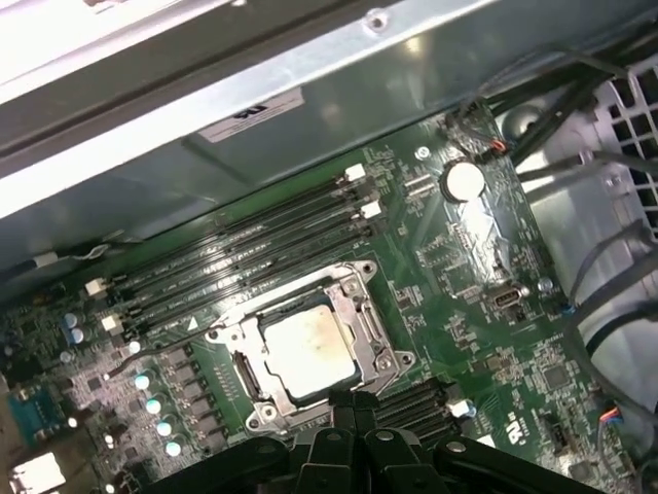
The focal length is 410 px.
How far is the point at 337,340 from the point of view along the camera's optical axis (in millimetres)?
224

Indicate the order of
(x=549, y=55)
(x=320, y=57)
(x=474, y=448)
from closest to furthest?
1. (x=320, y=57)
2. (x=474, y=448)
3. (x=549, y=55)

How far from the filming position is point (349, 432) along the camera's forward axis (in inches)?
4.56

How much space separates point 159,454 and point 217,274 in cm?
11.2

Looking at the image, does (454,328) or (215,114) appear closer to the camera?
(215,114)

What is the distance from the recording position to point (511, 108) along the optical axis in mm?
241

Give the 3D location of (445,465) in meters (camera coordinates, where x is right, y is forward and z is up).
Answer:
(0.031, 0.105, -0.056)

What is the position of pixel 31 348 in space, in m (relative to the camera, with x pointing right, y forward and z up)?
(-0.172, 0.232, -0.055)

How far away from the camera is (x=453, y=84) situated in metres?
0.183

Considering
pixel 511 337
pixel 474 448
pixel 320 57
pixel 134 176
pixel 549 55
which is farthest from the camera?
pixel 511 337

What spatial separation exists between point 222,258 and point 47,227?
3.65 inches

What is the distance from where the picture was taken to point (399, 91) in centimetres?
15.6

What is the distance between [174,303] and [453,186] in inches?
6.64

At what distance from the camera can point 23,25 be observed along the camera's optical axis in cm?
24.2

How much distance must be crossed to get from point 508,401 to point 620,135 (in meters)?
0.165

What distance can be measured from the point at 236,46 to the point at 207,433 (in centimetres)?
21.7

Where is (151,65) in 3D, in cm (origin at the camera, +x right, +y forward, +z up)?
(-3.3, 7.5, 3.5)

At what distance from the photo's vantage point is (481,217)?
228 mm

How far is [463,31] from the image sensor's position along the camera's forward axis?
11.9 centimetres

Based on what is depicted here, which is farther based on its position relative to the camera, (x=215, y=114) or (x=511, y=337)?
(x=511, y=337)

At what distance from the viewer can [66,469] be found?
8.26 inches

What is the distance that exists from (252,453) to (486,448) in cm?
6.1

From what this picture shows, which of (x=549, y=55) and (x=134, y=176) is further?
(x=549, y=55)
